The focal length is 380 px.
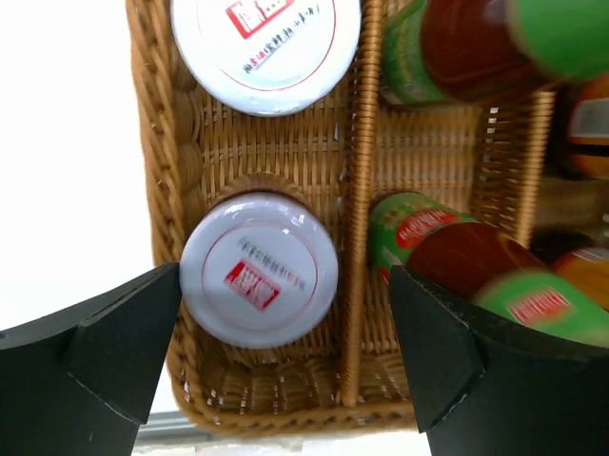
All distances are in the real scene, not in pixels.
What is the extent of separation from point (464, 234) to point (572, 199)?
0.511 feet

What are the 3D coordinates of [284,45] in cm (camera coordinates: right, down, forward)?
(-0.4, -6.0, 12.0)

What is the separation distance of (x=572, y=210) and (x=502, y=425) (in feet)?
0.788

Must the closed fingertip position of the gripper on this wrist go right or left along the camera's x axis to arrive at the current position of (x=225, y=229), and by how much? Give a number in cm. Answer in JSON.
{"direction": "left", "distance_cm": 2.1}

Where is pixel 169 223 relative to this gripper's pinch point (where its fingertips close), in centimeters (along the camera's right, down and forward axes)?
(-5.7, -2.1, 3.4)

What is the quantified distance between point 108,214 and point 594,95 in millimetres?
276

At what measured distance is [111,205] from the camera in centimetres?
23.4

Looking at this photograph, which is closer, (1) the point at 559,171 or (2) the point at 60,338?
(2) the point at 60,338

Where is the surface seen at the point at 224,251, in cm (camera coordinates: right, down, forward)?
(-2.7, 0.7, 14.0)

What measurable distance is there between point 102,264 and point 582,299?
9.95 inches

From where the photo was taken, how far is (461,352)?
82 millimetres

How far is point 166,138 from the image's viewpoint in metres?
0.169

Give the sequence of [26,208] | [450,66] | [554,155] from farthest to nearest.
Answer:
1. [26,208]
2. [554,155]
3. [450,66]

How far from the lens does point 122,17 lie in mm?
204

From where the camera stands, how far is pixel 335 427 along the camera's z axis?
22.1 centimetres

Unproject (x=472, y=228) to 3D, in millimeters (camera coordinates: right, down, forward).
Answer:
(71, -1, 150)

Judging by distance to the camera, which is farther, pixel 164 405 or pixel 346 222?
pixel 164 405

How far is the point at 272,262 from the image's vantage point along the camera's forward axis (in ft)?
0.466

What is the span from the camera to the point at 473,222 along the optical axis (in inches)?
6.13

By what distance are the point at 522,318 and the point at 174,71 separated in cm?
16.9

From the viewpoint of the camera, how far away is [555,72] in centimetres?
9.7

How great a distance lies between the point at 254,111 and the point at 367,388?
0.190 metres

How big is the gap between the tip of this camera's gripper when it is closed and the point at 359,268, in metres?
0.058

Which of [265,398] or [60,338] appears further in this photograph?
[265,398]

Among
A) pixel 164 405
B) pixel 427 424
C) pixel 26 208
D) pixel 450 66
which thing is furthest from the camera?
pixel 164 405

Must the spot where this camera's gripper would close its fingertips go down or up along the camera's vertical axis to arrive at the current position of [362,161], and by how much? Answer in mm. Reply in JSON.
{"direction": "up", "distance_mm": 50}

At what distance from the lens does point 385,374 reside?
25.1 centimetres
